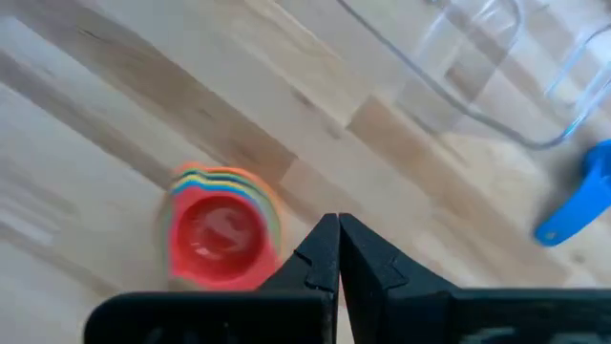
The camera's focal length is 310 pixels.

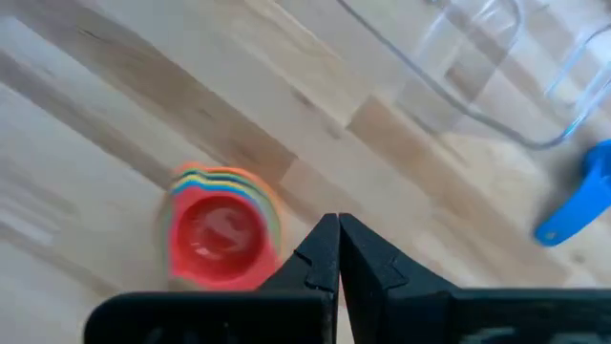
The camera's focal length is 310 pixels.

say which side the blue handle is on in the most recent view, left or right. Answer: right
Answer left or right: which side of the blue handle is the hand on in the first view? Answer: left
